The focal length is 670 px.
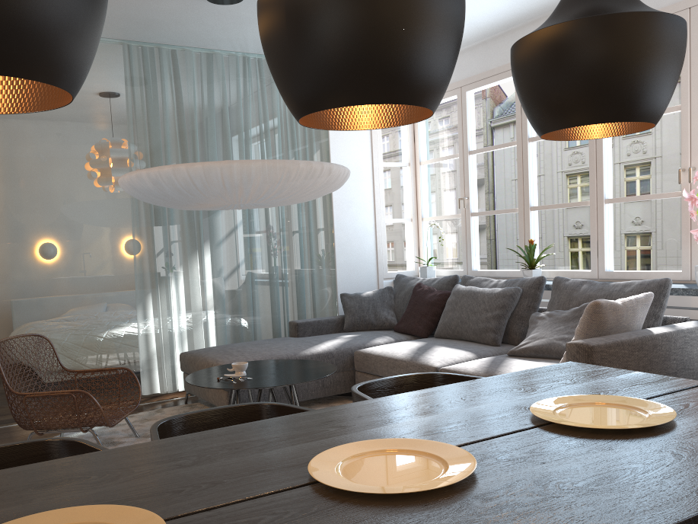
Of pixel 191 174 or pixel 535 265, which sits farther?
pixel 535 265

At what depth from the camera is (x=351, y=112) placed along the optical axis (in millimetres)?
1544

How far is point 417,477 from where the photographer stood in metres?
1.35

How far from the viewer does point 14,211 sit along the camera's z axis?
15.5 ft

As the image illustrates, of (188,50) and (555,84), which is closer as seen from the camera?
(555,84)

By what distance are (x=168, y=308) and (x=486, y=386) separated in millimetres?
3650

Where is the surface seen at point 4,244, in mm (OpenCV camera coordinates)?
(-2422, -120, 4705)

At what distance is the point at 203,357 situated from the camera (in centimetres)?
478

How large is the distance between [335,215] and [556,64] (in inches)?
179

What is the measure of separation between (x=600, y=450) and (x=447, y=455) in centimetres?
34

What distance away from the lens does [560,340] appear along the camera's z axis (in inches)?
153

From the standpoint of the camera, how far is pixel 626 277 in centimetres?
465

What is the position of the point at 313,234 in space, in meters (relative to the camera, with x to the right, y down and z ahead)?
(-0.32, -0.24, 5.99)

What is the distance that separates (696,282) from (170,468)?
3546 millimetres

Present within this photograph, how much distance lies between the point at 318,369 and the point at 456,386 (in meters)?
1.65

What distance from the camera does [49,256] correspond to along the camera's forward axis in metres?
4.85

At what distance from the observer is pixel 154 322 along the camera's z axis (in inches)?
206

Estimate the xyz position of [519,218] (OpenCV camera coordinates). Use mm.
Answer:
(1365, -347, 5462)

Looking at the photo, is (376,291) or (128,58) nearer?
(128,58)

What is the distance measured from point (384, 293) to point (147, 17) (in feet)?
9.14

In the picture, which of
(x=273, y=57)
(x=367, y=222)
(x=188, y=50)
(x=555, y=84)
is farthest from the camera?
(x=367, y=222)

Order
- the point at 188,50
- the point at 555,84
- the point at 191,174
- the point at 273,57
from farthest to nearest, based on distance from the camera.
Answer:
the point at 188,50, the point at 191,174, the point at 555,84, the point at 273,57

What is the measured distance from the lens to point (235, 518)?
46.6 inches
